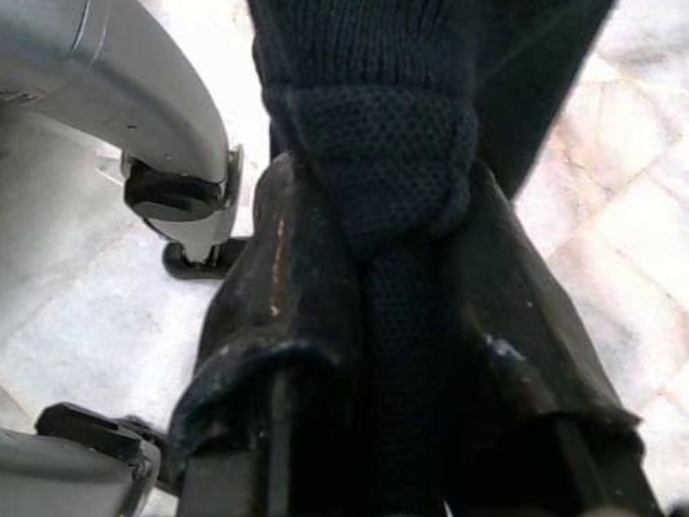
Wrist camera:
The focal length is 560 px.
Give me the range from the camera to the point at <652, 355>. A rough figure will do. Say it as you would aloud. Thirty inches
Which object, the point at <432, 408> or the point at <219, 237>, has more distance to the camera? The point at <219, 237>
how far away is the point at <175, 266> from the camera in this shot
A rough figure will do. Say it as you would aloud. Thirty inches
The point at <235, 275> or the point at <17, 80>: which one is farther away from the camera? The point at <17, 80>
How far back from the lens is the point at <656, 284>? A rough figure will do. Say it as you would aloud. Thirty-one inches
